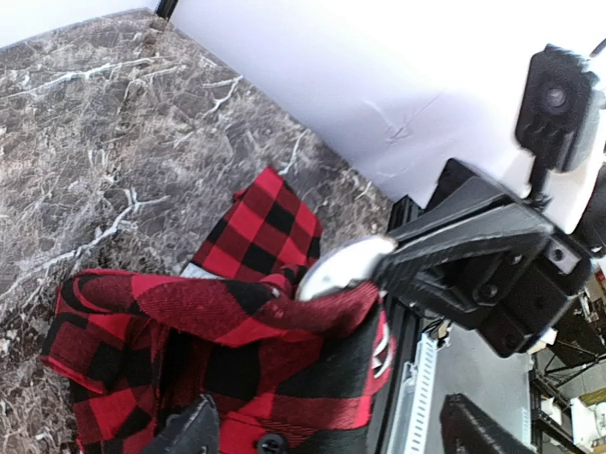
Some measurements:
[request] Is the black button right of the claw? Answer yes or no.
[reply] no
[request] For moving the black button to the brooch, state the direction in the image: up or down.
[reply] up
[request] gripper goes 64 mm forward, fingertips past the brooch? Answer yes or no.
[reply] yes
